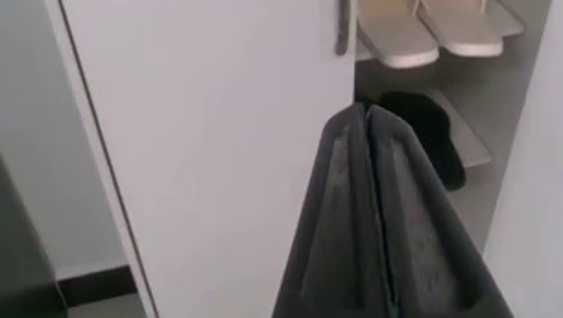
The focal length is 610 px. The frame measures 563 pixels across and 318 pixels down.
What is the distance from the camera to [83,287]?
1.141m

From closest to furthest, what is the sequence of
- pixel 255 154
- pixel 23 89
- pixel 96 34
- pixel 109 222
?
pixel 96 34
pixel 255 154
pixel 23 89
pixel 109 222

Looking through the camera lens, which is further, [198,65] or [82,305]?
[82,305]

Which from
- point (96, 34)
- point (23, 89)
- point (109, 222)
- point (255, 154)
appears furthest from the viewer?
point (109, 222)

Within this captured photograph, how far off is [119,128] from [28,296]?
475mm

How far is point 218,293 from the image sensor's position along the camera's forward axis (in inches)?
31.00

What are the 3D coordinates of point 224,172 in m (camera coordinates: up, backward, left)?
(-0.015, -0.654, 0.061)

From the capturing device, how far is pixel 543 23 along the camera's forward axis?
0.683 metres

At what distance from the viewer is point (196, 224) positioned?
0.696m

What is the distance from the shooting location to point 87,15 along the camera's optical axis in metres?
0.510

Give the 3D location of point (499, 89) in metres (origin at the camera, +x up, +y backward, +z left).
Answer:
(0.093, -0.804, -0.292)

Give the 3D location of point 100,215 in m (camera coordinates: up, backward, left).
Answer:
(-0.094, -1.040, 0.303)

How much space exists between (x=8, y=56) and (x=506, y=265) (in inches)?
30.09

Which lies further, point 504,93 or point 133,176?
point 504,93

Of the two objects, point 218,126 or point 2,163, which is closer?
point 218,126

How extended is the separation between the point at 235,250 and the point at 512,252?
0.420 meters

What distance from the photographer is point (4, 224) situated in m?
0.888

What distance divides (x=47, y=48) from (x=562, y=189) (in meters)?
0.699

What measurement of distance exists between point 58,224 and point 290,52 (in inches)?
24.83

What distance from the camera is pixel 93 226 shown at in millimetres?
1058

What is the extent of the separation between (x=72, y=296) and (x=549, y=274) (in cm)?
82.6

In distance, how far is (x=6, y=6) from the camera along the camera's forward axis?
0.789 metres

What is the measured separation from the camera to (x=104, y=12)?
51.0 cm
